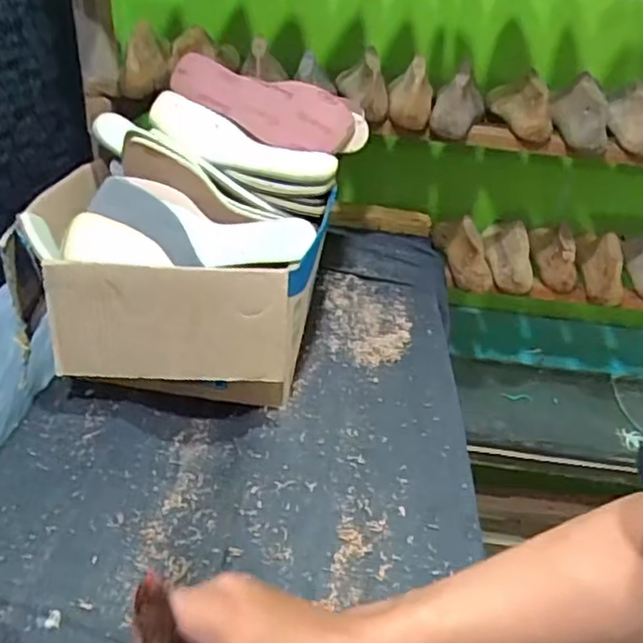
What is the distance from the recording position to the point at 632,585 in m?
0.353

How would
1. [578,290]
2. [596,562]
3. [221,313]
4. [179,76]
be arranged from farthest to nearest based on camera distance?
1. [578,290]
2. [179,76]
3. [221,313]
4. [596,562]

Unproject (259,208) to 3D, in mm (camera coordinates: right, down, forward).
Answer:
(-75, -135, 775)

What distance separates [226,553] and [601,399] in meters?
0.899

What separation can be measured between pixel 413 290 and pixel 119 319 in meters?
0.475

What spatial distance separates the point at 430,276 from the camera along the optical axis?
1010 millimetres

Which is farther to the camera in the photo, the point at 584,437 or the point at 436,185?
the point at 436,185

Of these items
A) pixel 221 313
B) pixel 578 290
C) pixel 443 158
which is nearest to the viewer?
pixel 221 313

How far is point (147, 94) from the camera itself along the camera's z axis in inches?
34.77

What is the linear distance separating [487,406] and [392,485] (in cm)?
58.5

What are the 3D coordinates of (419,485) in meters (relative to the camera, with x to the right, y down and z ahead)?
(0.097, 0.162, 0.637)

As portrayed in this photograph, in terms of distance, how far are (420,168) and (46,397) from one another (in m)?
0.867

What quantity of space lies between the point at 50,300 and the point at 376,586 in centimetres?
39.5

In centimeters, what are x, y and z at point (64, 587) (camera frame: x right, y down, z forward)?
(-20.7, 21.5, 52.0)

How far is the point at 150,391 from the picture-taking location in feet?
2.360

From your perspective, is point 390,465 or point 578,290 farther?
point 578,290

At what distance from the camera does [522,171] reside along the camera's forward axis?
1.301m

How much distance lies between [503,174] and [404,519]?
90.8 centimetres

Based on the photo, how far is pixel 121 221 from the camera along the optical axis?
26.40 inches

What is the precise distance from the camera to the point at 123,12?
1.188 meters

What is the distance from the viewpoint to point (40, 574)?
0.519m

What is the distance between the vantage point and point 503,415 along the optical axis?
3.807 feet
